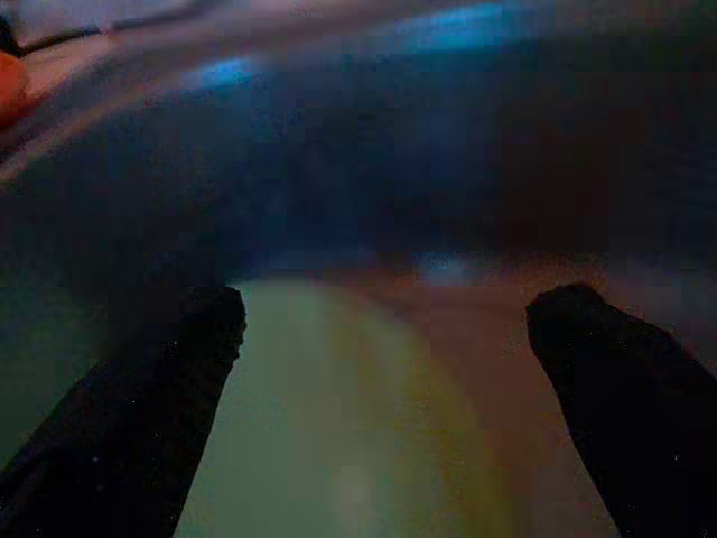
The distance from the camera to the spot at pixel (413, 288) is 307 millimeters.
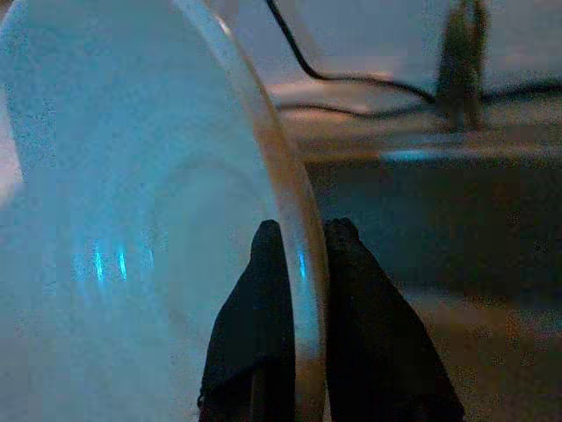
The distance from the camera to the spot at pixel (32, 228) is 148 millimeters.
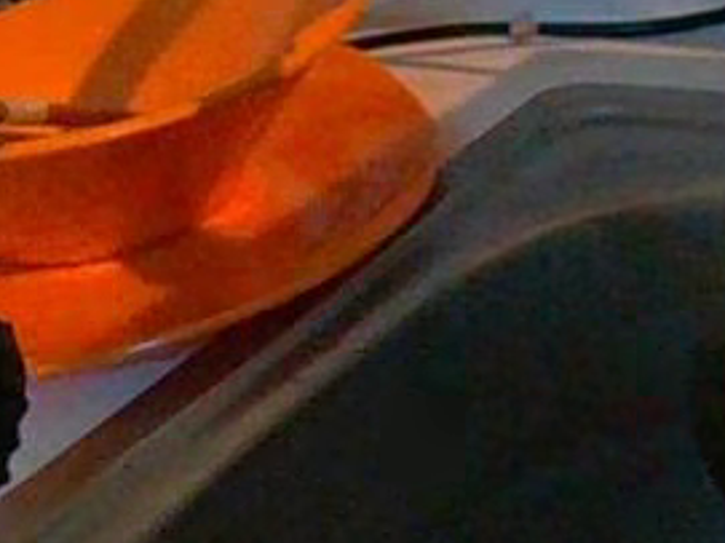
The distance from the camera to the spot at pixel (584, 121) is 360 millimeters.
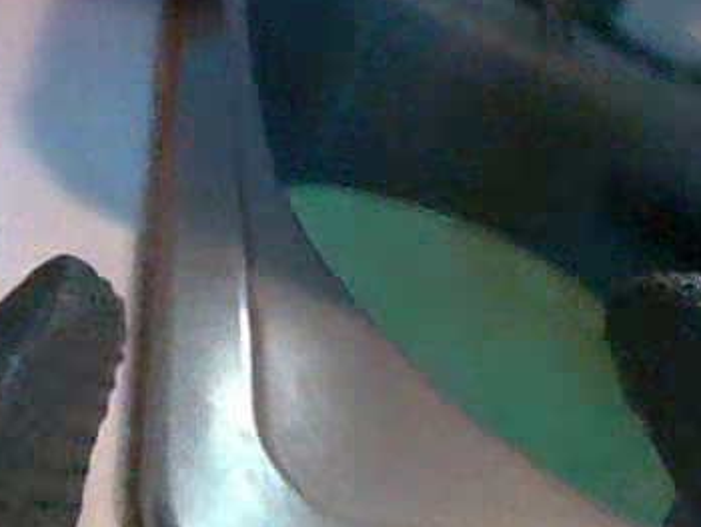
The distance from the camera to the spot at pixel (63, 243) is 151 millimeters.
